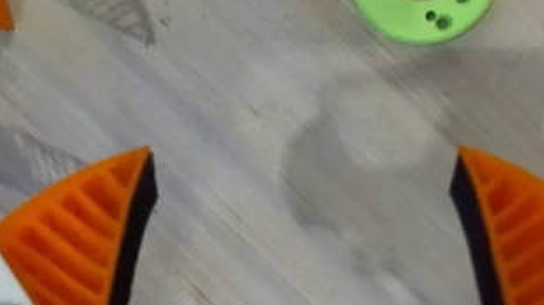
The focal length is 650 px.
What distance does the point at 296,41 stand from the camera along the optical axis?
0.435m

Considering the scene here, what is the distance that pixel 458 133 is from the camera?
422 mm

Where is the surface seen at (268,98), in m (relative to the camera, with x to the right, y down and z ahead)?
(-0.002, -0.037, 0.443)

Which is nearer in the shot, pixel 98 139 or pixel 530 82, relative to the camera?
pixel 530 82

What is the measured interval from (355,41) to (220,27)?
0.302 ft

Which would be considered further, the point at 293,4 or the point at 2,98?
the point at 2,98

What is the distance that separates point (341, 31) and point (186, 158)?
13.9 centimetres

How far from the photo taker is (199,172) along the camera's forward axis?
18.06 inches

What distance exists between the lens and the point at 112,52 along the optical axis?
1.510 ft

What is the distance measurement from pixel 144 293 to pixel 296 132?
0.165m

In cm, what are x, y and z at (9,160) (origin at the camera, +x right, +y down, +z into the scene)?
(-19.4, 0.6, 48.5)

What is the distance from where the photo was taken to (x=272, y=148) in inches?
17.59

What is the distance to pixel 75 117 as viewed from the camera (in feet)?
1.547

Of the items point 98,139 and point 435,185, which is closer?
point 435,185

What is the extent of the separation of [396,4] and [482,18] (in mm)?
59

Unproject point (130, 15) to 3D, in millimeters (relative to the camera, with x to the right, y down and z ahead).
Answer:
(-98, -96, 454)

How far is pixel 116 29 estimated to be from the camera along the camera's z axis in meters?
0.458

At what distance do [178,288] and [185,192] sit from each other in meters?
0.071

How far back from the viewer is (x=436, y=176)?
42.8 centimetres

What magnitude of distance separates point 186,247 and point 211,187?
0.159 ft

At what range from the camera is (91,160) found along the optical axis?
0.473 m
